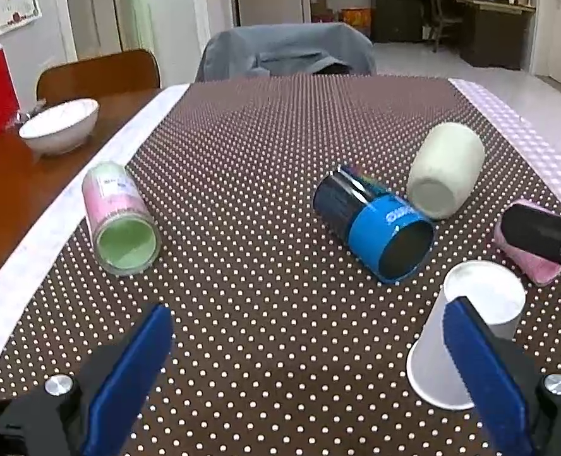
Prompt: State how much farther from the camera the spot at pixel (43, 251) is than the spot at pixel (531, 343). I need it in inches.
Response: 5.6 inches farther.

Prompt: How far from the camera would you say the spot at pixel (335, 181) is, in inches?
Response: It's roughly 14.1 inches from the lens.

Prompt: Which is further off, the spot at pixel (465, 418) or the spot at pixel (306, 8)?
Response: My answer is the spot at pixel (306, 8).

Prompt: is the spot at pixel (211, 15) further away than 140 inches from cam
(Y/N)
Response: N

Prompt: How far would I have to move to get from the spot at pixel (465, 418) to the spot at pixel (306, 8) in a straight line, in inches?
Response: I'd say 155.9 inches.

